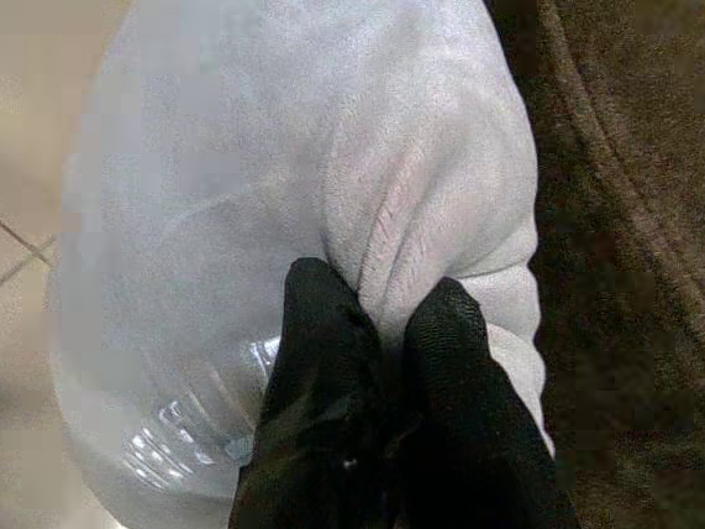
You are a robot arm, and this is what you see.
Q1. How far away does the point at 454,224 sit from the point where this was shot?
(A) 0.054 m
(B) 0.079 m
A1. B

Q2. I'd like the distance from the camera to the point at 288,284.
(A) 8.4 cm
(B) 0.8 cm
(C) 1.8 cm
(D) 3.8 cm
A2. A

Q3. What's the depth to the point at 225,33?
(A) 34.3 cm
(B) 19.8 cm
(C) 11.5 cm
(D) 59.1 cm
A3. C

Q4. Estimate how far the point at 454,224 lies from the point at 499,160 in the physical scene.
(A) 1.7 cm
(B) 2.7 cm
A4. A

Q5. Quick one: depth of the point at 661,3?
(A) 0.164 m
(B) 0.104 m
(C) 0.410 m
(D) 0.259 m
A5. A

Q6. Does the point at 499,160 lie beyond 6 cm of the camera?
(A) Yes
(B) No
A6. A

